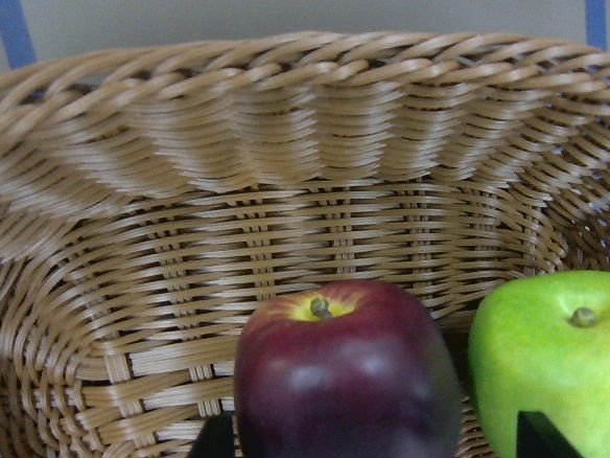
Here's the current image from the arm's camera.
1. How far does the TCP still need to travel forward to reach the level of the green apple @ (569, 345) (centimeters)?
About 0.6 centimeters.
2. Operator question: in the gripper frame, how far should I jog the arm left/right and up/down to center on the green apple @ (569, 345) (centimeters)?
Shift 6.7 centimeters right and 2.6 centimeters up.
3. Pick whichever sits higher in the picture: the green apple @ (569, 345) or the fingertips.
In the picture, the green apple @ (569, 345) appears higher than the fingertips.
